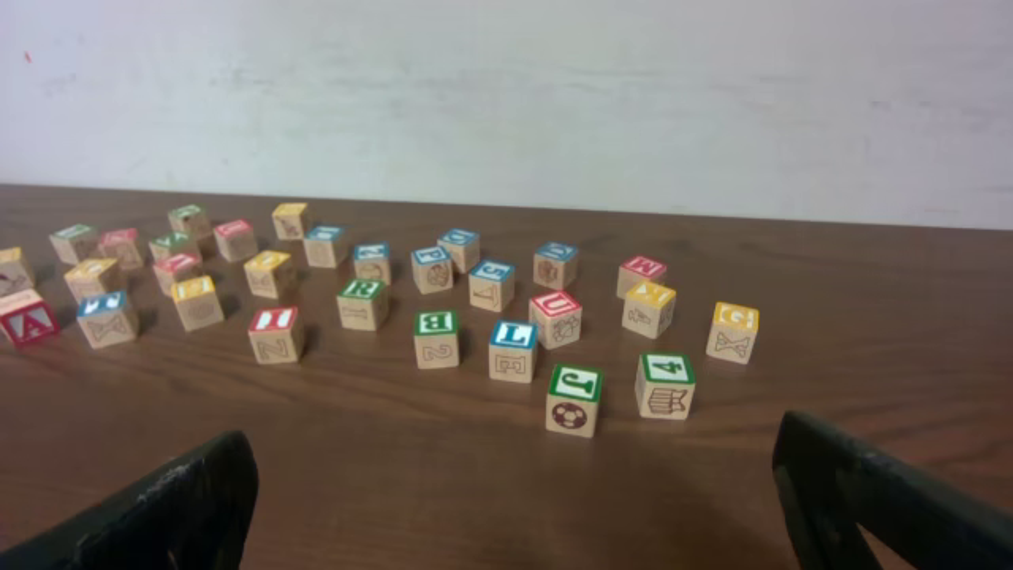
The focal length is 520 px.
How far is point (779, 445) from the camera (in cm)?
9.5
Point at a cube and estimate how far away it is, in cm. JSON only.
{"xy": [575, 385], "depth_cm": 31.3}
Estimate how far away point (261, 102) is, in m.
0.610
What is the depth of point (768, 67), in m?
0.516
